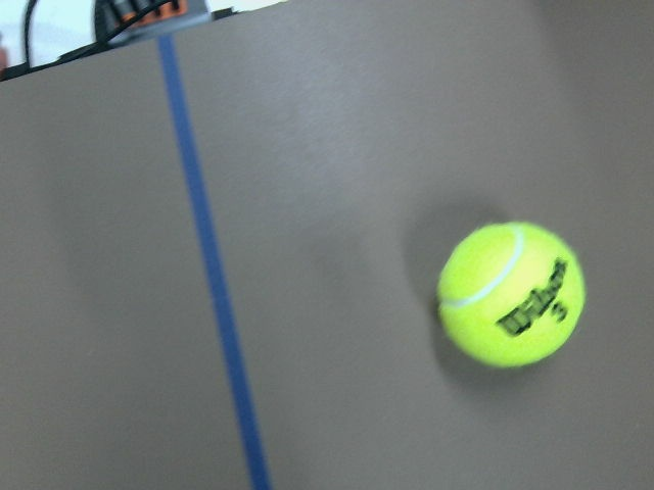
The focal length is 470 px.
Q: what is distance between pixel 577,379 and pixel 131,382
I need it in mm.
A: About 255 mm, straight-line.
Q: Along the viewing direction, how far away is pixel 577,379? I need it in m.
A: The depth is 0.27 m.
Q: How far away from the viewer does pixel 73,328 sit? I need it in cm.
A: It's about 27 cm away.
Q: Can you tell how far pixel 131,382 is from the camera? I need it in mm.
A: 267 mm from the camera.
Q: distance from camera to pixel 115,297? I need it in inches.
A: 11 in or so.
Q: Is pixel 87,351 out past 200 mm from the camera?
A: Yes
